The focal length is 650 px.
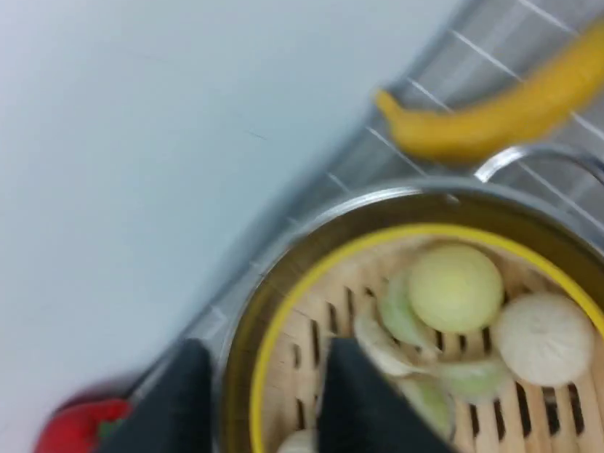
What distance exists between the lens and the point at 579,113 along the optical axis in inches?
16.59

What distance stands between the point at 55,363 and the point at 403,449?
370 mm

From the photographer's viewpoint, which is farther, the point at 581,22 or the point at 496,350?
the point at 581,22

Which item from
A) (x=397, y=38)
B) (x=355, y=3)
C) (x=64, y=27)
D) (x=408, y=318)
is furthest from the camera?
(x=397, y=38)

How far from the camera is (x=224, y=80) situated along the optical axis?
1.092 feet

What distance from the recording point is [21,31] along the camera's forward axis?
9.15 inches

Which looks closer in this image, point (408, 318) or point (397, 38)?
point (408, 318)

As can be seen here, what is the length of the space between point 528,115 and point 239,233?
7.76 inches

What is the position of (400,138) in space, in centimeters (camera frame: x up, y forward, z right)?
(5.7, 43.0, 6.4)

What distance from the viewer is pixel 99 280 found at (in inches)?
14.78

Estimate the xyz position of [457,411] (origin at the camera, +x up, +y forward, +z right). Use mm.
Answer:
(-107, 389, 89)

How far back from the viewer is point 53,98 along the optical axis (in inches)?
10.34

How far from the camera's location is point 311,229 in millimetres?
375

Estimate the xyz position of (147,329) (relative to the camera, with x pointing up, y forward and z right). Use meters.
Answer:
(-0.073, 0.458, -0.109)

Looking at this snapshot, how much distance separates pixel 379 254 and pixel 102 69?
19.5 centimetres

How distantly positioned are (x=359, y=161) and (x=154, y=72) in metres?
0.206

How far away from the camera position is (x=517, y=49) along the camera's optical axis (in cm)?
44.8

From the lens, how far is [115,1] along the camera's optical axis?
0.830 ft

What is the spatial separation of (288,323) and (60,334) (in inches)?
5.49

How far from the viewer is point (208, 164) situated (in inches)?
14.70

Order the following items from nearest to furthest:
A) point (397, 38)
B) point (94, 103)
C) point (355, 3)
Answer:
point (94, 103) < point (355, 3) < point (397, 38)

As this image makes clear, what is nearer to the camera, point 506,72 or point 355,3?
point 355,3

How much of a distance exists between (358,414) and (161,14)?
0.746ft
